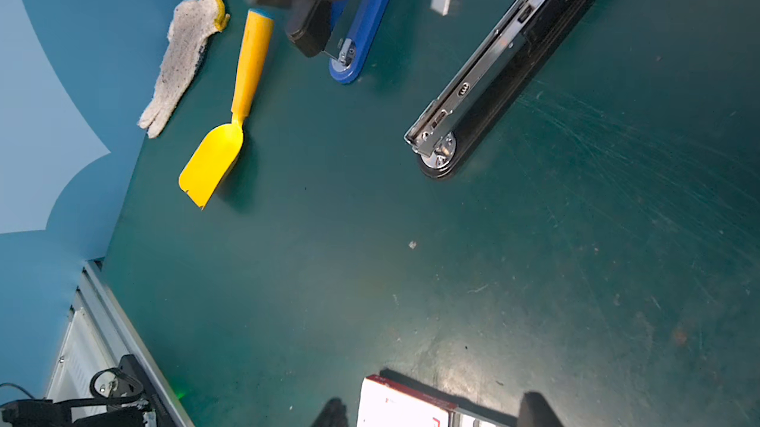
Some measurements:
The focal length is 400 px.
- side shift to align with the yellow plastic scoop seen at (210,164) (cm): left 22.5
- the yellow plastic scoop depth along approach from the fingertips (cm): 33.1
